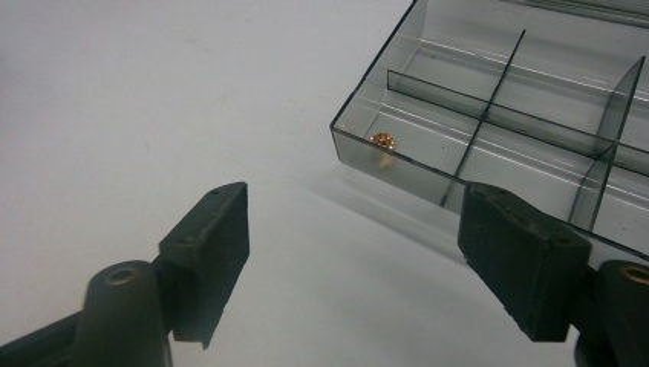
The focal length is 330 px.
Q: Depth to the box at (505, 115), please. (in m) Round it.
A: Roughly 0.19m
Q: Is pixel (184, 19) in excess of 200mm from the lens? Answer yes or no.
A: Yes
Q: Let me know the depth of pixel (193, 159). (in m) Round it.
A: Roughly 0.22m
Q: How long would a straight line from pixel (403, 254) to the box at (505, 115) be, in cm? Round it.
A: Roughly 10cm
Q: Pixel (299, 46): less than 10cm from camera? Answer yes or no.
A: No
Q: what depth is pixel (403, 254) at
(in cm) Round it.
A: Roughly 17cm
